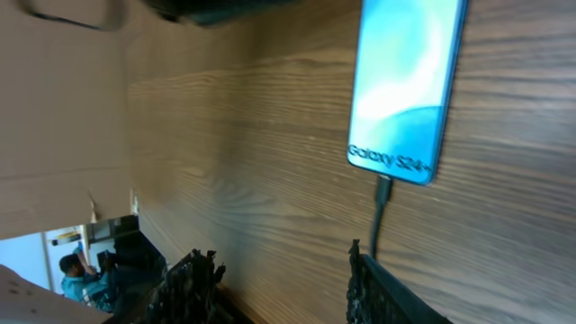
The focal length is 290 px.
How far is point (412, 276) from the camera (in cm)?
23.2
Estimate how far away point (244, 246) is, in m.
0.422
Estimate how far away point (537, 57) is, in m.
0.162
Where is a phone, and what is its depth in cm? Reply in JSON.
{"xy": [410, 28], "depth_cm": 20.3}
